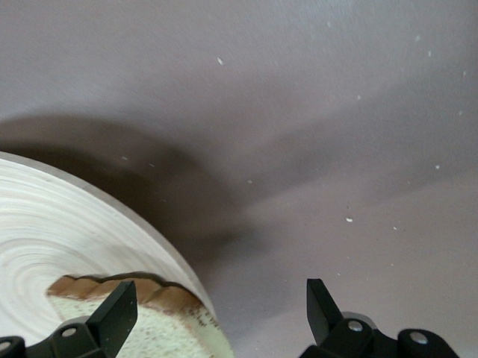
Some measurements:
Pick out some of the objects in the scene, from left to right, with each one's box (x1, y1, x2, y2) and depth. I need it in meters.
1. round white wooden board: [0, 152, 214, 345]; 0.219 m
2. cake slice: [47, 273, 234, 358]; 0.204 m

